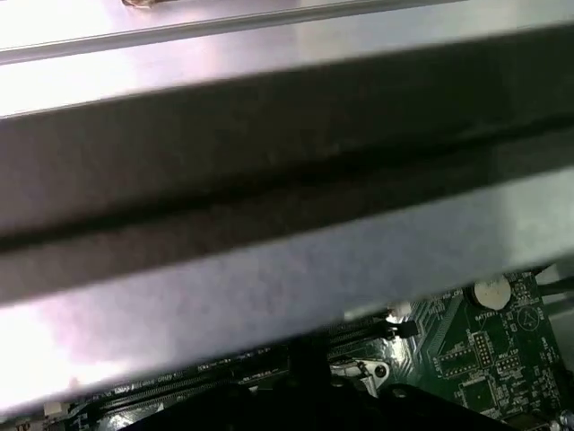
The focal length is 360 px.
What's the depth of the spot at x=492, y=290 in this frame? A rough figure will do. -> ~18 centimetres
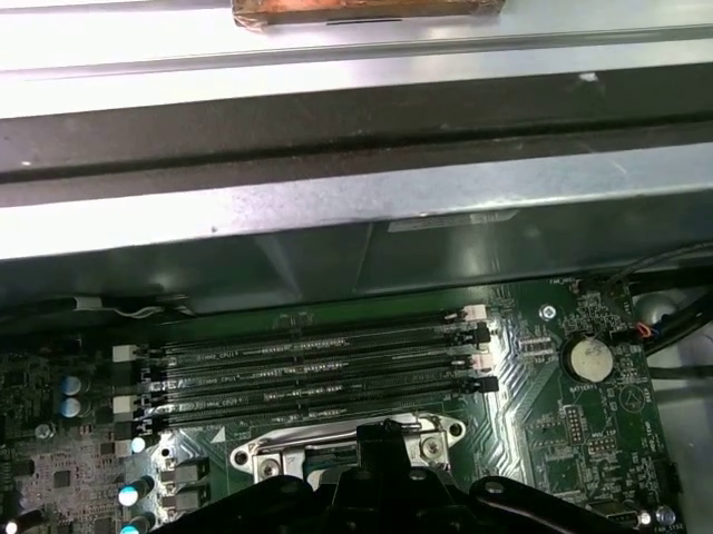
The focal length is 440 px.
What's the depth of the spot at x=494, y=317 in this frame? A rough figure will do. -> ~21 centimetres
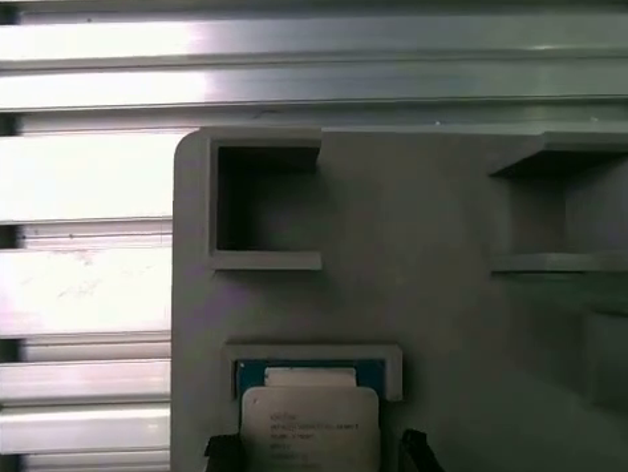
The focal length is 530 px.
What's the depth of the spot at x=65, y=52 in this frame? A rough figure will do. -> ~18 centimetres
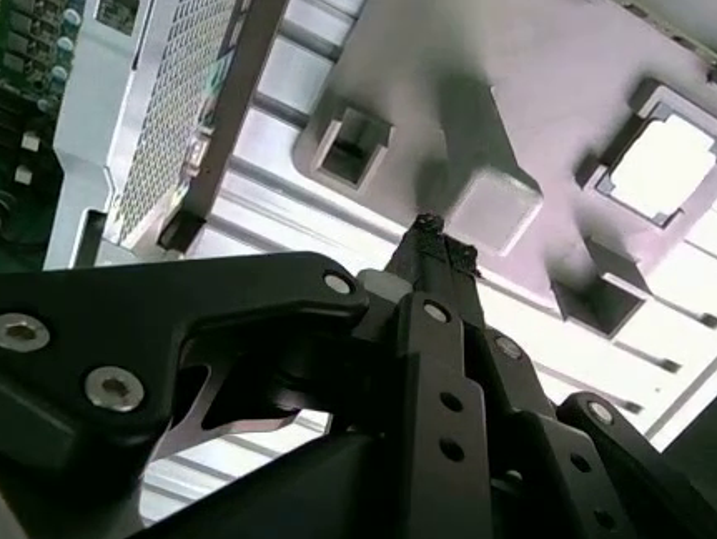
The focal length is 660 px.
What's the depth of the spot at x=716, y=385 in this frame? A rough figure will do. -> ~43 centimetres
